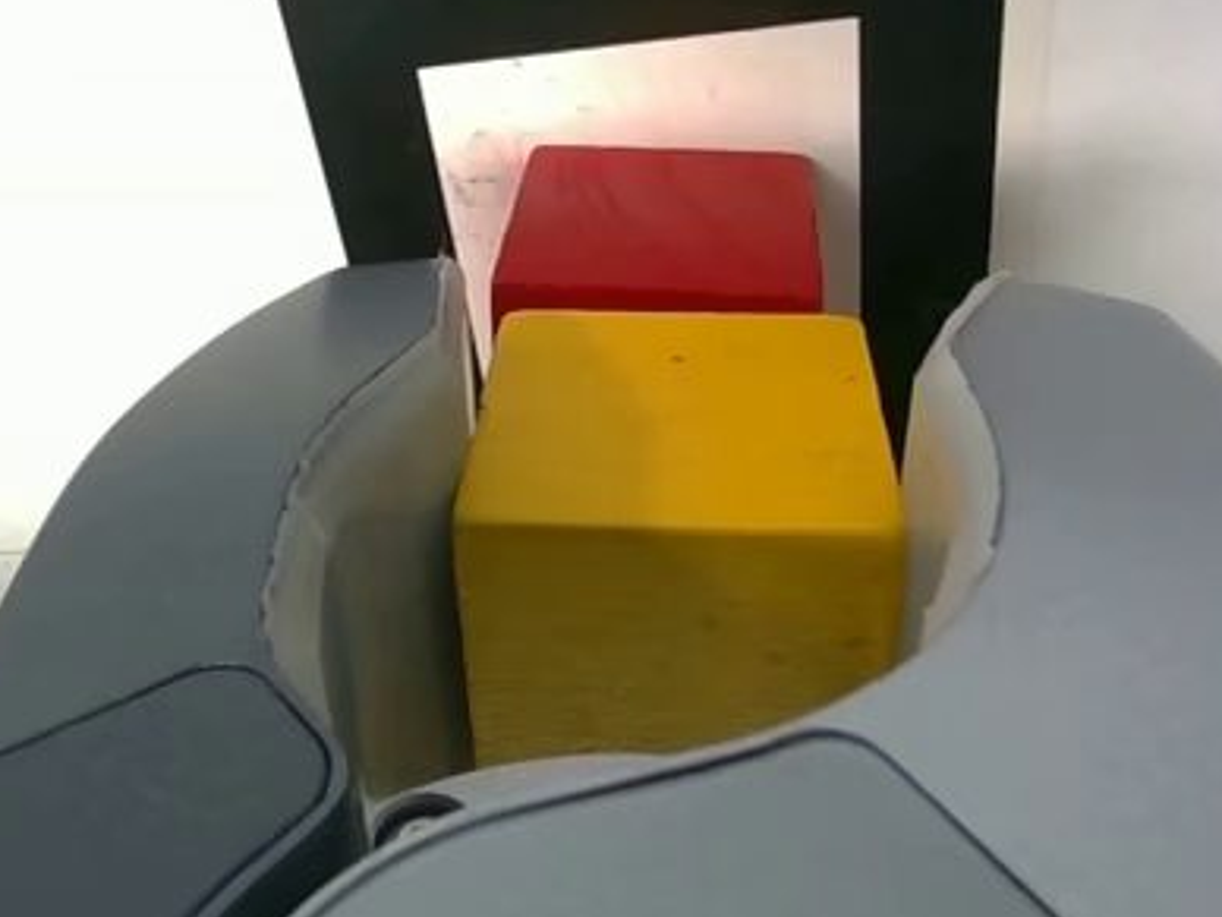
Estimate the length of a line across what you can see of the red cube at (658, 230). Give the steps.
Actual size: about 4.1 cm
Endpoints: (503, 240), (818, 221)
Size in pixels = sqrt((818 - 503)^2 + (240 - 221)^2) = 316 px
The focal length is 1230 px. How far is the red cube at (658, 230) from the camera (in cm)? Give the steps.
Distance = focal length * actual size / size in pixels = 1230 * 4.1 / 316 = 16.0 cm
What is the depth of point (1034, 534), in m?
0.07
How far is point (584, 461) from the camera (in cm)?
11.2
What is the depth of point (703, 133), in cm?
17.7
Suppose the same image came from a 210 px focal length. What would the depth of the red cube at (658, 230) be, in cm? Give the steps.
Distance = focal length * actual size / size in pixels = 210 * 4.1 / 316 = 2.7 cm
